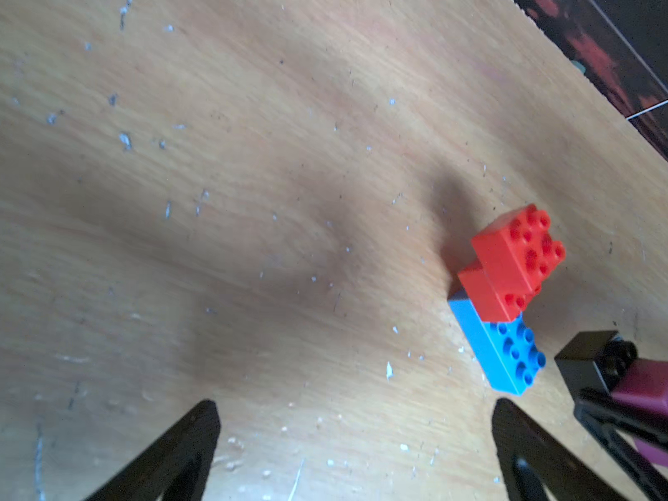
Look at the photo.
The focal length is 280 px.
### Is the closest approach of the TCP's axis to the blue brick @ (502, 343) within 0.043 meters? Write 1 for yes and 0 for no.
0

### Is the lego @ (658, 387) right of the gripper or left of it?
To bring the tool in line with the lego @ (658, 387), nudge it right.

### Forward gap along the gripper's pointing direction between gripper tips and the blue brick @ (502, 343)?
Along the tool axis, the blue brick @ (502, 343) sits beyond the tool tip by 67 millimeters.

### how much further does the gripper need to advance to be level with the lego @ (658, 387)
To be level with the lego @ (658, 387), the gripper must still advance 27 millimeters.

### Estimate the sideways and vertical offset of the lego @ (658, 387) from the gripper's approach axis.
The sideways and vertical offset from the gripper's axis to the lego @ (658, 387) is 144 millimeters to the right and 22 millimeters down.

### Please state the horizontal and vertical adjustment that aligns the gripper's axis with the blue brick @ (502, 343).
Aligning the claw with the blue brick @ (502, 343) in gripper coordinates takes 94 millimeters to the right and 35 millimeters down.

